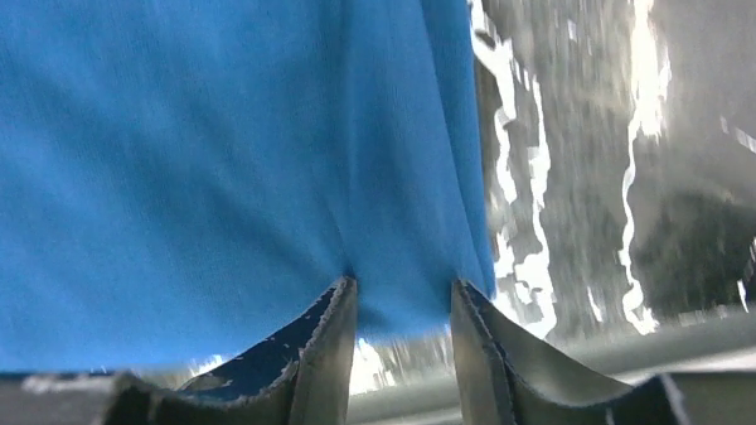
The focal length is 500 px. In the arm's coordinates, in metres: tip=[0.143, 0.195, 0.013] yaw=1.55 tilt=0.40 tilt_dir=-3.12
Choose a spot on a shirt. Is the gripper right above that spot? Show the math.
Shirt: at (203, 109)
Spot straight below the gripper: (402, 288)
Gap right in the picture ≈ -0.050 m
Gap up in the picture ≈ 0.055 m
Picture right, in the arm's axes = (cos(yaw), sin(yaw)) = (cos(1.55), sin(1.55)) = (0.021, 1.000)
Picture up, in the arm's axes = (-sin(yaw), cos(yaw)) = (-1.000, 0.021)
Move = gap right · picture right + gap up · picture up = -0.050 · (0.021, 1.000) + 0.055 · (-1.000, 0.021) = (-0.056, -0.049) m
New position = tip + move = (0.143, 0.195) + (-0.056, -0.049) = (0.087, 0.146) m
Length of the move = √((-0.056)² + (-0.049)²) = 0.074 m
Lined up (within 0.02 m)? 0.074 ≥ 0.02, so no
